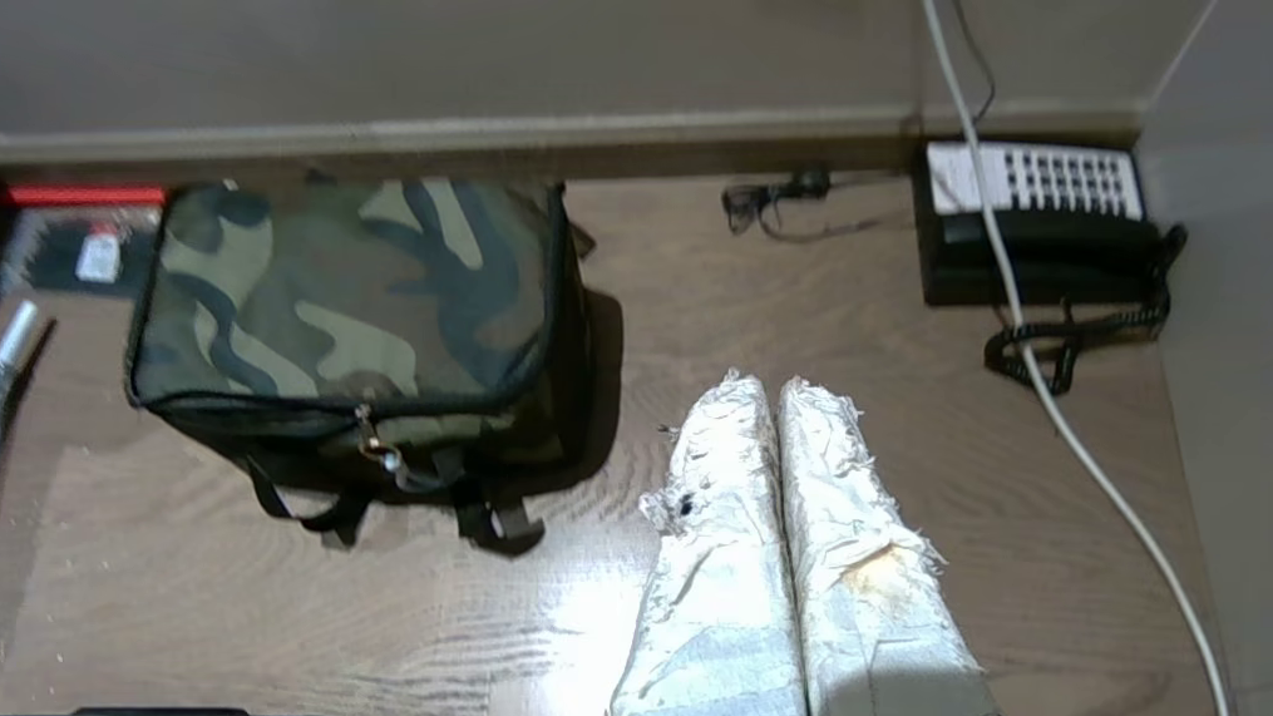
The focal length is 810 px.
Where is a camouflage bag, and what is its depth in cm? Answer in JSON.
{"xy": [361, 352], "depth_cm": 59.1}
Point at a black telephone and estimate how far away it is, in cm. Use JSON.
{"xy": [1091, 252], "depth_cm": 71.4}
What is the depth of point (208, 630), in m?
0.696
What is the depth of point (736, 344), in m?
0.768
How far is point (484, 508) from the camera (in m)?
0.710
